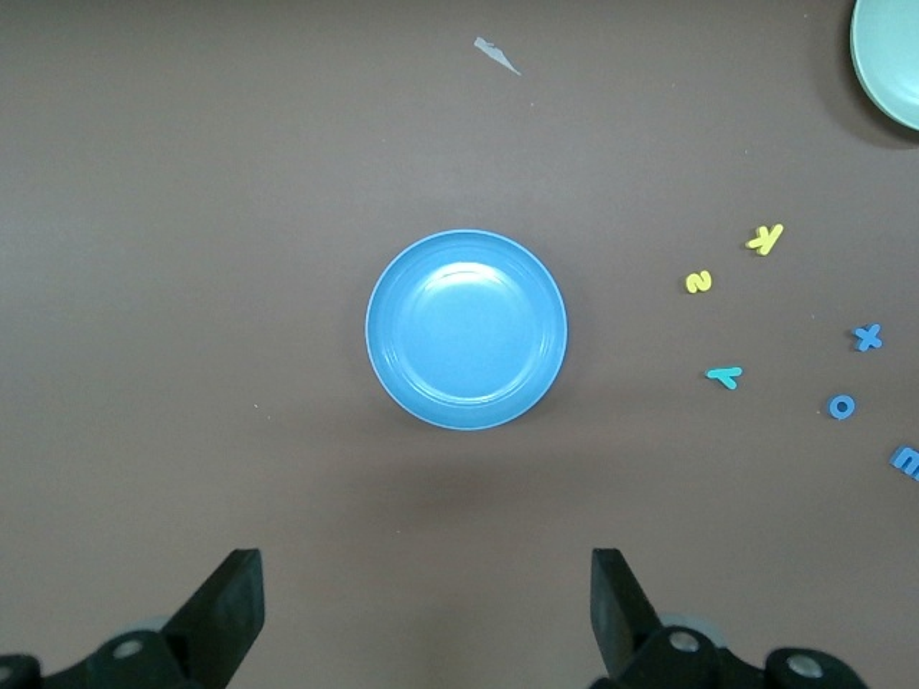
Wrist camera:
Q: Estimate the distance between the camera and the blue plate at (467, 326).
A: 56.3cm
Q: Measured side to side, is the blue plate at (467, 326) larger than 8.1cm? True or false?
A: true
